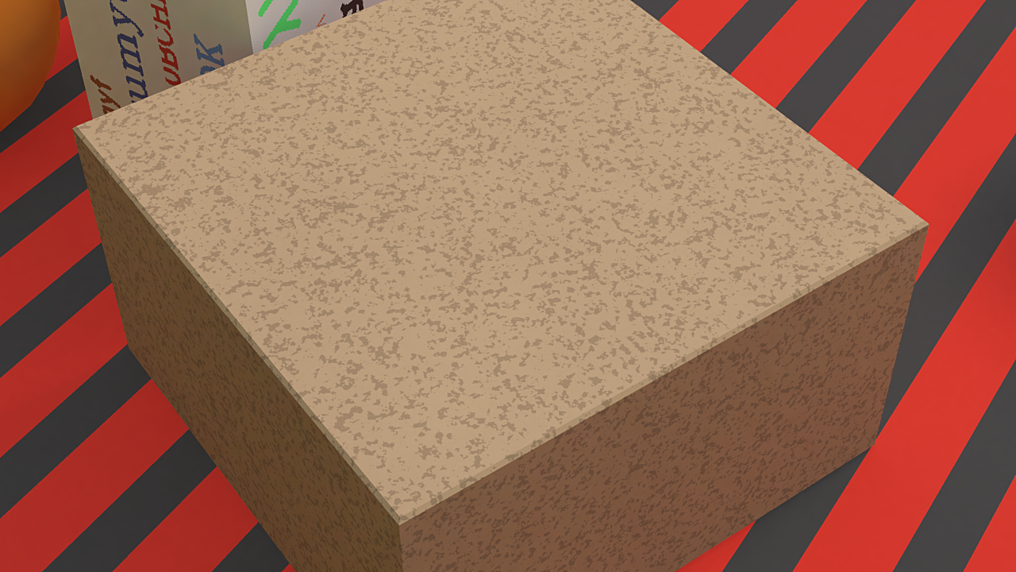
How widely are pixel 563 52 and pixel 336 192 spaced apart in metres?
0.07

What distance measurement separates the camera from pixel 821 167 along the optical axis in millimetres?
333

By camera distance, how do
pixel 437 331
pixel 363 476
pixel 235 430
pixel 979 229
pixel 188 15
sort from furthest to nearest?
pixel 979 229, pixel 188 15, pixel 235 430, pixel 437 331, pixel 363 476

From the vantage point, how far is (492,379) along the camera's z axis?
29.2 cm

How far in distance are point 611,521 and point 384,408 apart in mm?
57

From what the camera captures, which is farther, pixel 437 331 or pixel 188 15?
pixel 188 15

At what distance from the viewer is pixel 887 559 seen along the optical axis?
1.148ft

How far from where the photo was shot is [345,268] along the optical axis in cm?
31.3

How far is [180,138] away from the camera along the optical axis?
0.34 metres

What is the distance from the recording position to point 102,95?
1.358 ft

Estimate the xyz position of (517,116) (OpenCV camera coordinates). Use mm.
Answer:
(2, -37, 346)

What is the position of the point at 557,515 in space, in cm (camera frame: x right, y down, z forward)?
(0.9, 4.3, 30.1)

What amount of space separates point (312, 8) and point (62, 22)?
14.5cm

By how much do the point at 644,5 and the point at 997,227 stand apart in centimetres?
13.5

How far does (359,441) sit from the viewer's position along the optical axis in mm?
282

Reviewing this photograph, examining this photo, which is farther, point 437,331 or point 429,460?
point 437,331

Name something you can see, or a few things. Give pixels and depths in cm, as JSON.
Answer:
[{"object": "box", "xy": [500, 287], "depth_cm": 30.9}]

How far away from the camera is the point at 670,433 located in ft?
1.01
